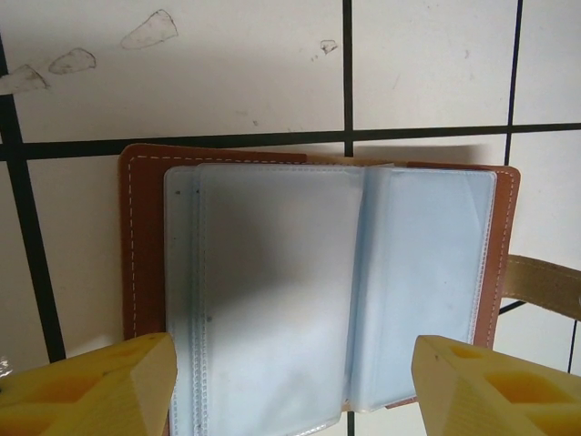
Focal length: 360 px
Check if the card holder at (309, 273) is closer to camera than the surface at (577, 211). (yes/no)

Yes

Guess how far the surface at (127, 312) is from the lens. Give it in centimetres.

~9.4 centimetres

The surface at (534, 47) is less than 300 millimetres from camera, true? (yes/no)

Yes

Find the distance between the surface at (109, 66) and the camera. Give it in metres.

~0.092 metres

